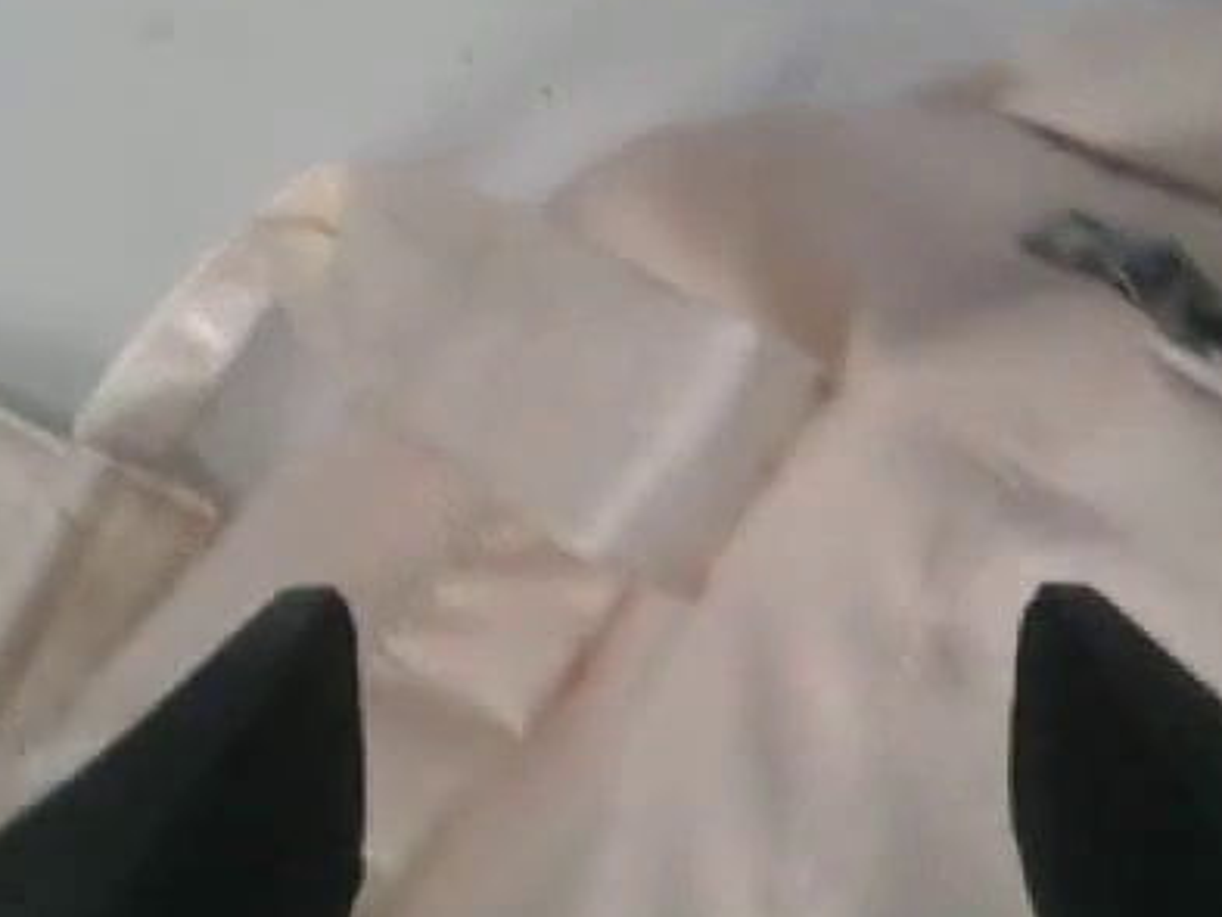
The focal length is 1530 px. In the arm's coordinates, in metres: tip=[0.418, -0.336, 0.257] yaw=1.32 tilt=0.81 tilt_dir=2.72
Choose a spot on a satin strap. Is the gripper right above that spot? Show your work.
Satin strap: pixel (486, 390)
Where the gripper would land: (523, 851)
Error right in the image ≈ -0.011 m
Error up in the image ≈ 0.076 m
Image right, in the arm's axes = (cos(yaw), sin(yaw)) = (cos(1.32), sin(1.32)) = (0.248, 0.969)
Image up, in the arm's axes = (-sin(yaw), cos(yaw)) = (-0.969, 0.248)
Move = error right × image right + error up × image up = -0.011 × (0.248, 0.969) + 0.076 × (-0.969, 0.248) = (-0.076, 0.008) m
Goal = tip + move = (0.418, -0.336) + (-0.076, 0.008) = (0.342, -0.328) m
Length of the move = √((-0.076)² + 0.008²) = 0.076 m
Lined up (within 0.02 m)? 0.076 ≥ 0.02, so no
